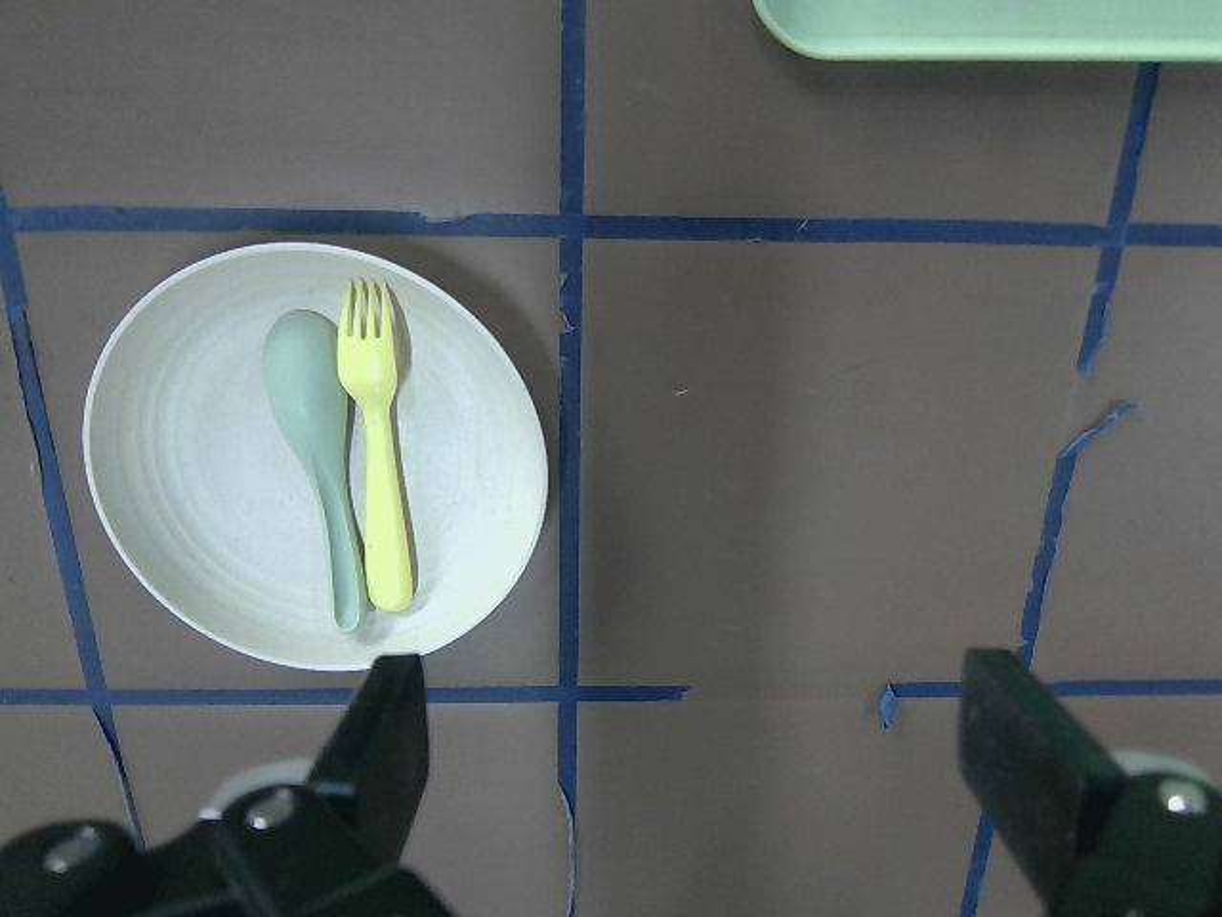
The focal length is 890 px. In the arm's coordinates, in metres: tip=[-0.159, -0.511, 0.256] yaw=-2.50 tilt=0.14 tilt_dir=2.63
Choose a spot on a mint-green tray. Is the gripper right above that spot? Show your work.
Mint-green tray: pixel (842, 29)
Going straight down, the gripper lands at: (629, 351)
Error right in the picture: about 0.089 m
Error up in the picture: about 0.131 m
Picture right, in the arm's axes = (cos(yaw), sin(yaw)) = (cos(-2.50), sin(-2.50)) = (-0.801, -0.598)
Picture up, in the arm's axes = (-sin(yaw), cos(yaw)) = (0.598, -0.801)
Move = error right * picture right + error up * picture up = 0.089 * (-0.801, -0.598) + 0.131 * (0.598, -0.801) = (0.007, -0.158) m
Target = tip + move = (-0.159, -0.511) + (0.007, -0.158) = (-0.152, -0.669) m
Distance to move = sqrt(0.007^2 + (-0.158)^2) = 0.158 m
Lined up (within 0.02 m)? 0.158 >= 0.02, so no
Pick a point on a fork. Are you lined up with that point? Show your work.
Fork: pixel (367, 323)
Going straight down, the gripper lands at: (629, 351)
Error right in the picture: about -0.112 m
Error up in the picture: about 0.019 m
Picture right, in the arm's axes = (cos(yaw), sin(yaw)) = (cos(-2.50), sin(-2.50)) = (-0.801, -0.598)
Picture up, in the arm's axes = (-sin(yaw), cos(yaw)) = (0.598, -0.801)
Move = error right * picture right + error up * picture up = -0.112 * (-0.801, -0.598) + 0.019 * (0.598, -0.801) = (0.101, 0.052) m
Target = tip + move = (-0.159, -0.511) + (0.101, 0.052) = (-0.058, -0.459) m
Distance to move = sqrt(0.101^2 + 0.052^2) = 0.114 m
Lined up (within 0.02 m)? 0.114 >= 0.02, so no
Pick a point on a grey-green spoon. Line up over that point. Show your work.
Grey-green spoon: pixel (312, 405)
Going straight down, the gripper lands at: (629, 351)
Error right in the picture: about -0.141 m
Error up in the picture: about -0.016 m
Picture right, in the arm's axes = (cos(yaw), sin(yaw)) = (cos(-2.50), sin(-2.50)) = (-0.801, -0.598)
Picture up, in the arm's axes = (-sin(yaw), cos(yaw)) = (0.598, -0.801)
Move = error right * picture right + error up * picture up = -0.141 * (-0.801, -0.598) + (-0.016) * (0.598, -0.801) = (0.103, 0.097) m
Target = tip + move = (-0.159, -0.511) + (0.103, 0.097) = (-0.056, -0.414) m
Distance to move = sqrt(0.103^2 + 0.097^2) = 0.141 m
Lined up already (within 0.02 m)? 0.141 >= 0.02, so no
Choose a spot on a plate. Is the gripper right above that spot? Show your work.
Plate: pixel (201, 491)
Going straight down, the gripper lands at: (629, 351)
Error right in the picture: about -0.200 m
Error up in the picture: about -0.059 m
Picture right, in the arm's axes = (cos(yaw), sin(yaw)) = (cos(-2.50), sin(-2.50)) = (-0.801, -0.598)
Picture up, in the arm's axes = (-sin(yaw), cos(yaw)) = (0.598, -0.801)
Move = error right * picture right + error up * picture up = -0.200 * (-0.801, -0.598) + (-0.059) * (0.598, -0.801) = (0.125, 0.167) m
Target = tip + move = (-0.159, -0.511) + (0.125, 0.167) = (-0.034, -0.344) m
Distance to move = sqrt(0.125^2 + 0.167^2) = 0.209 m
Lined up (within 0.02 m)? 0.209 >= 0.02, so no
